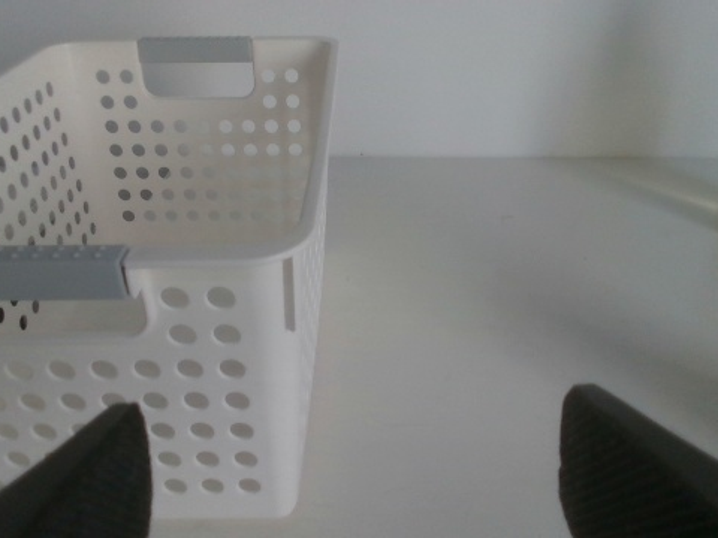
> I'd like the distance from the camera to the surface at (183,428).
26.7 cm
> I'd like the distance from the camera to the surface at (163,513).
29.5 cm
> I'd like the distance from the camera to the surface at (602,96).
60.6 cm
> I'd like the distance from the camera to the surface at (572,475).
11.5 cm
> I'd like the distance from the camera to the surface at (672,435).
9.9 cm
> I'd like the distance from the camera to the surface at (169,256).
21.3 cm
